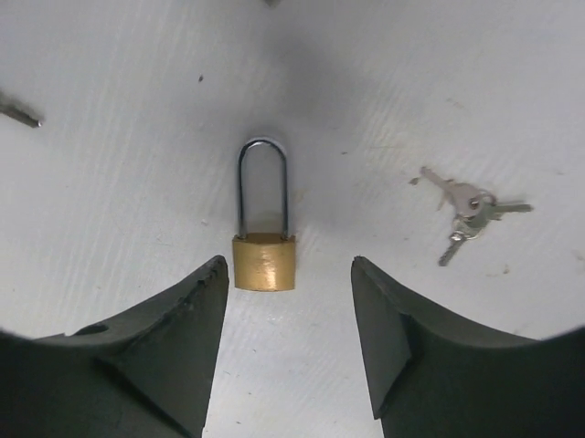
In 'from the camera, the brass padlock at (265, 255) is on the ___ of the key at (466, 196)', which option is correct, left or right? Return JSON.
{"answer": "left"}
Which way would a fan aimed from the key at (466, 196) at the brass padlock at (265, 255) push the air, right or left as seen by the camera? Return JSON.
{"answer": "left"}
